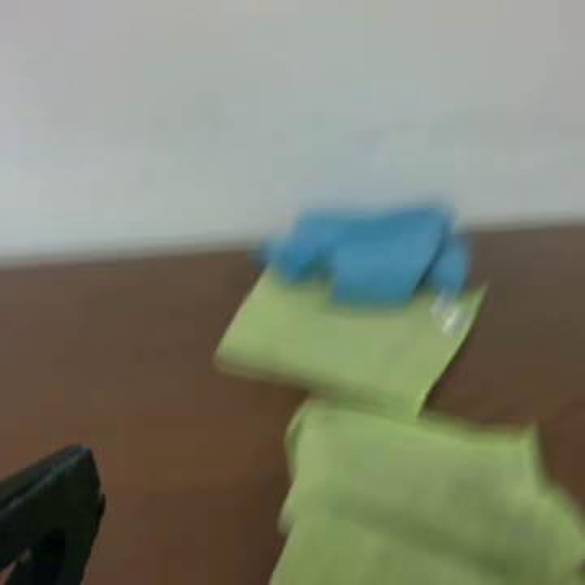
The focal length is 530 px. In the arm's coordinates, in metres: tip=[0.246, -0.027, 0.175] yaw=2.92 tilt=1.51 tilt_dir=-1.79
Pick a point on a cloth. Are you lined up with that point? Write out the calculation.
Cloth: pixel (424, 504)
Going straight down, the gripper lands: below the picture
Offset right in the picture ≈ 0.039 m
Offset up in the picture ≈ 0.127 m
Picture right, in the arm's axes = (cos(yaw), sin(yaw)) = (cos(2.92), sin(2.92)) = (-0.976, 0.220)
Picture up, in the arm's axes = (-sin(yaw), cos(yaw)) = (-0.220, -0.976)
Move = offset right · picture right + offset up · picture up = 0.039 · (-0.976, 0.220) + 0.127 · (-0.220, -0.976) = (-0.066, -0.115) m
New position = tip + move = (0.246, -0.027) + (-0.066, -0.115) = (0.180, -0.142) m
Length of the move = √((-0.066)² + (-0.115)²) = 0.133 m
Lined up (within 0.02 m)? 0.133 ≥ 0.02, so no
